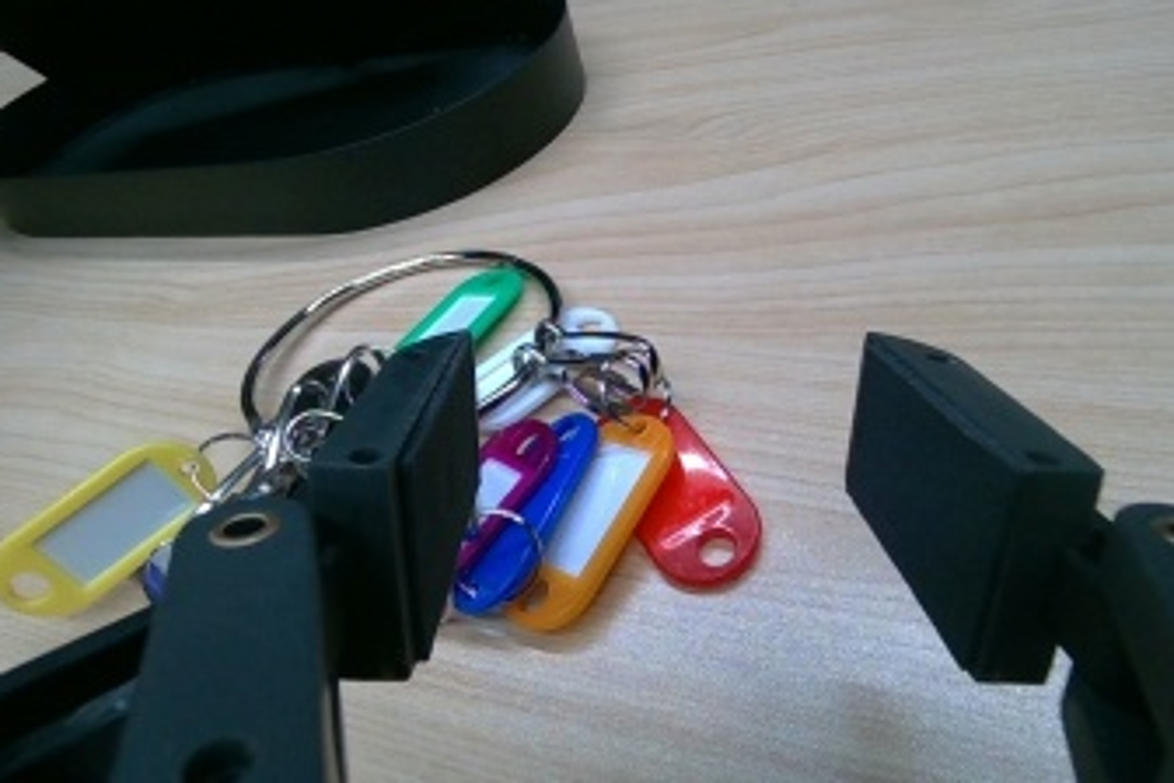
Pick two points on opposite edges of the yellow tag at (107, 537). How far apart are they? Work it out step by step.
True span ≈ 2.1 cm
Edge pixels: (75, 491), (132, 571)
Span in the image = √((132 − 75)² + (571 − 491)²) = 98 px
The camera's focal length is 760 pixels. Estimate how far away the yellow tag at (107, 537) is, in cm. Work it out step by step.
Distance = focal length × true span / span in the image = 760 × 2.1 / 98 = 16.3 cm
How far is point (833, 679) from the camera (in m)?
0.122
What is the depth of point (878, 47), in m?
0.271
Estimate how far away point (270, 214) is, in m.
0.264
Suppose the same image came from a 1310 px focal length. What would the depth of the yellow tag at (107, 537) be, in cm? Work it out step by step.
Distance = focal length × true span / span in the image = 1310 × 2.1 / 98 = 28.1 cm
